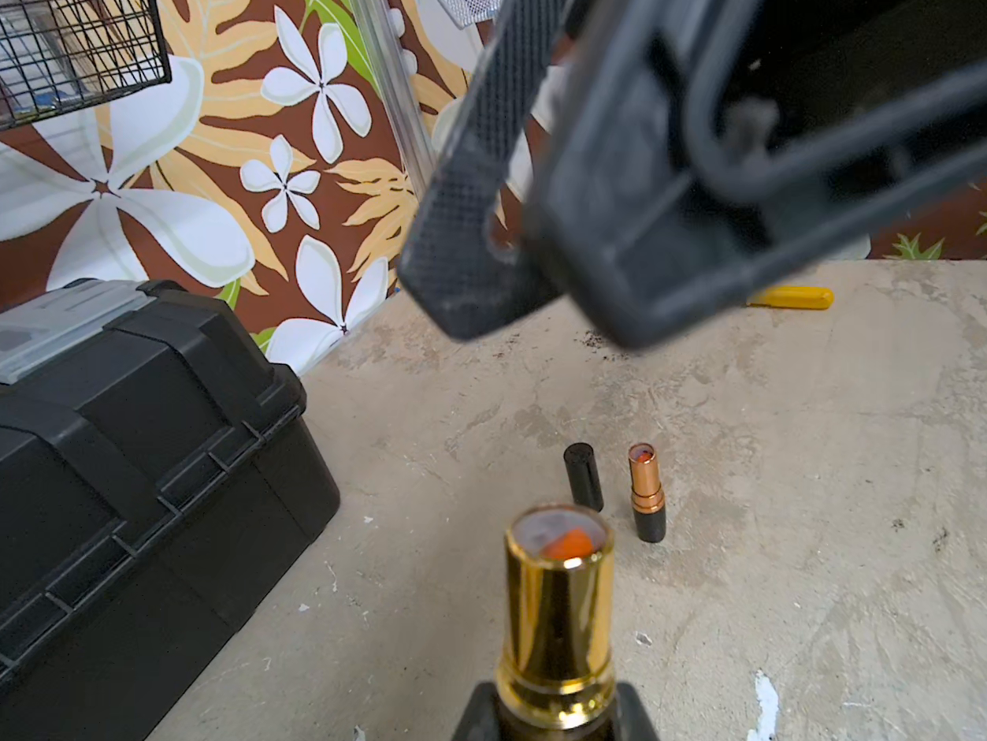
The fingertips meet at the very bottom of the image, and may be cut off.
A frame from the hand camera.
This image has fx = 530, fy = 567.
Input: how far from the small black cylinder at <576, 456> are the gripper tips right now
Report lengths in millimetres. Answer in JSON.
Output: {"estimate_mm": 246}
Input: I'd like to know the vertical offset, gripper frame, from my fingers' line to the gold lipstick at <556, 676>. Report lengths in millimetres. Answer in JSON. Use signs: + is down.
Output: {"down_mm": -20}
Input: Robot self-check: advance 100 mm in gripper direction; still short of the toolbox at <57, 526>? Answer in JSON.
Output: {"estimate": true}
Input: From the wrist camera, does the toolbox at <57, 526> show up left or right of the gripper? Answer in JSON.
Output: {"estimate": "left"}
